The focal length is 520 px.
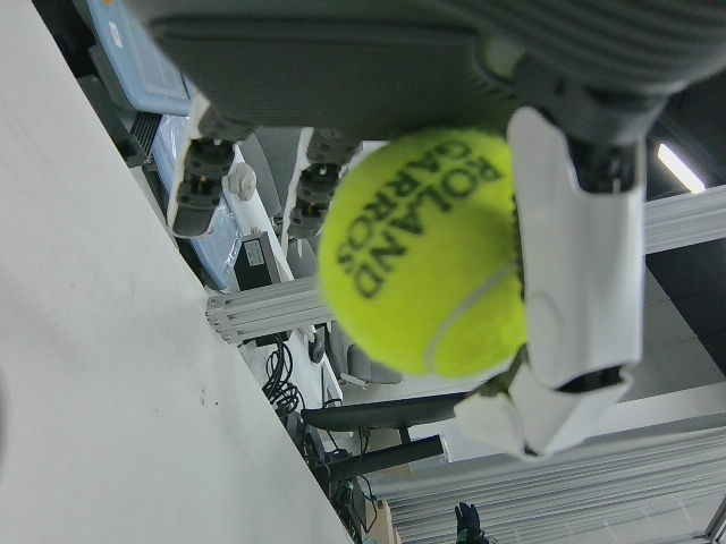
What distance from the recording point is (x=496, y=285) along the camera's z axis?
0.102 metres

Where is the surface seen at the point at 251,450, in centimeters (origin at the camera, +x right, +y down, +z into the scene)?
(-15.9, 25.4, 73.6)

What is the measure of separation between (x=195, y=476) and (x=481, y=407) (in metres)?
0.536

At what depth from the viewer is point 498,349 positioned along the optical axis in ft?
0.356

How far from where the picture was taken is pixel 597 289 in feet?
0.253

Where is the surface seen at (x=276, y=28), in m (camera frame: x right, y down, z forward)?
(-0.013, -0.035, 0.077)

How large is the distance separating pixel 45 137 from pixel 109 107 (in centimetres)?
18.1

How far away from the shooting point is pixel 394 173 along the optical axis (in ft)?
0.343

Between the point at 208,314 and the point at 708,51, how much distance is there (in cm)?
67.8

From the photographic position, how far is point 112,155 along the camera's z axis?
532mm

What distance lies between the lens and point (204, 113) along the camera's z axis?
144 mm

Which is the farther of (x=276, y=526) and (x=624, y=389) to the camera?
(x=276, y=526)

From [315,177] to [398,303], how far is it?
11.3 centimetres

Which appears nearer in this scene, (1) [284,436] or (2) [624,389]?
(2) [624,389]

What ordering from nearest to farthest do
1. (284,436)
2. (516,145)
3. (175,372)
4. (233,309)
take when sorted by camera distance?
(516,145)
(175,372)
(233,309)
(284,436)

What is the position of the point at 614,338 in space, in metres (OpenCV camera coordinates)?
(0.039, 0.011, 0.081)

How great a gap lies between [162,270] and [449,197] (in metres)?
0.546

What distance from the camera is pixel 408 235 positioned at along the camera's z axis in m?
0.101

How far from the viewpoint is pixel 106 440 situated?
42.7cm

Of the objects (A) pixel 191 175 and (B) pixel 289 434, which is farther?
(B) pixel 289 434

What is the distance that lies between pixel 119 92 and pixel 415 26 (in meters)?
0.605

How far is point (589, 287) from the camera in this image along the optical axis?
0.253 feet

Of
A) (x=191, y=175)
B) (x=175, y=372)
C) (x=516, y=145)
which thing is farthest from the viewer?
(x=175, y=372)
